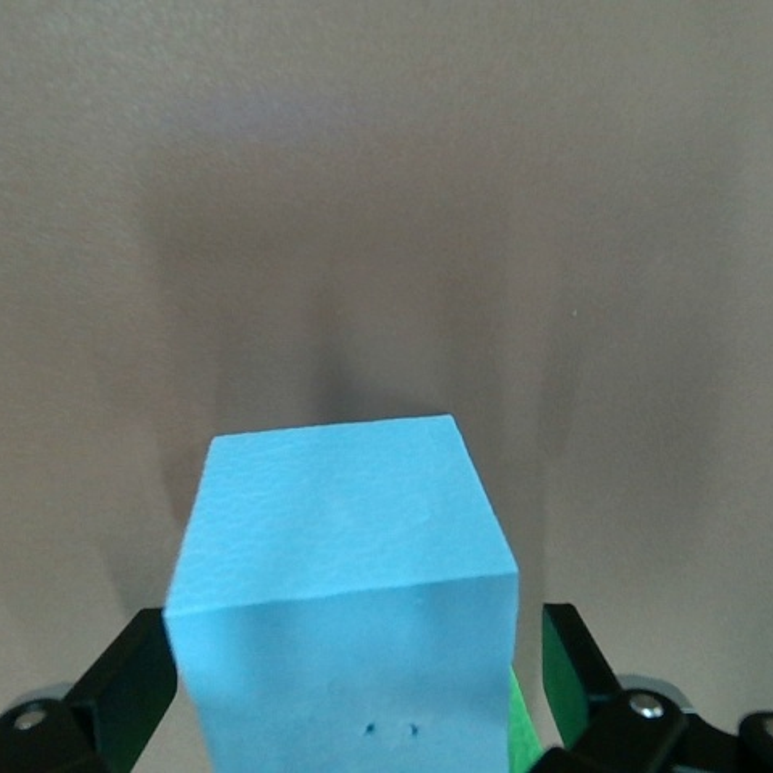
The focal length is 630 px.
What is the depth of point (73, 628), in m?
0.167
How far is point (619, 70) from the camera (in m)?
0.127
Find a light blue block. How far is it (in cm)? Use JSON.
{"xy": [340, 612], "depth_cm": 9.9}
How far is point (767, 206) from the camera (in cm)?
14.3
